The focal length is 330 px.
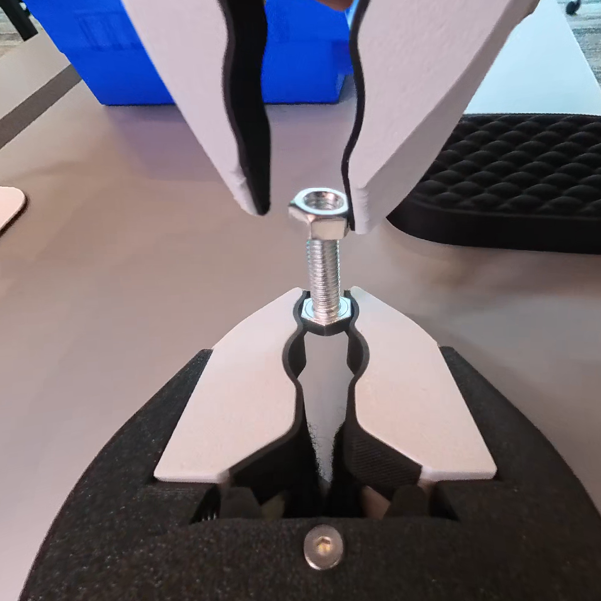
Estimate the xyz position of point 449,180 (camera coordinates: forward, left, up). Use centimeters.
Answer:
(21.2, -9.7, 7.6)

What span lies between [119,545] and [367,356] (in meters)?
0.064

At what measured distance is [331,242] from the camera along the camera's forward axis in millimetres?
97

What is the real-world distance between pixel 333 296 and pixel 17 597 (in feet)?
0.575

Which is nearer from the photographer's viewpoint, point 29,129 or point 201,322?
point 201,322

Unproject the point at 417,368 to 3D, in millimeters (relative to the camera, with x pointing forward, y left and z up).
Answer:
(85, -31, -18)

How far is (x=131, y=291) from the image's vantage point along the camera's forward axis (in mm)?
227

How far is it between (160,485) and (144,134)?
0.369 metres

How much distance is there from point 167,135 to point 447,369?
0.351 meters

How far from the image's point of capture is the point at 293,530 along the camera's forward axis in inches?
1.98

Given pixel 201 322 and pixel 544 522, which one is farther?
pixel 201 322

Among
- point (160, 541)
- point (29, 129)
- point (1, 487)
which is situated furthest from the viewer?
point (29, 129)

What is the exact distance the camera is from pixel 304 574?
0.045 metres

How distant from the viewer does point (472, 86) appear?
5.8 cm

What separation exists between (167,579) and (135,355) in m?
0.168

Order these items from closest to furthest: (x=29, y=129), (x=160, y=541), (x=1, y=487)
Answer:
(x=160, y=541) → (x=1, y=487) → (x=29, y=129)

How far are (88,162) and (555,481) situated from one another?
399 millimetres

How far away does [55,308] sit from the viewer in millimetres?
228

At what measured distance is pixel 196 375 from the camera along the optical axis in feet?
0.289

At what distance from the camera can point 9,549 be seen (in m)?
0.148

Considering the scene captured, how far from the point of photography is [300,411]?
0.076 meters

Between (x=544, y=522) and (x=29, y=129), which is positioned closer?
(x=544, y=522)

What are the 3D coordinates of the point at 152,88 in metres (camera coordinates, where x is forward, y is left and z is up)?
(0.362, 0.148, 0.213)
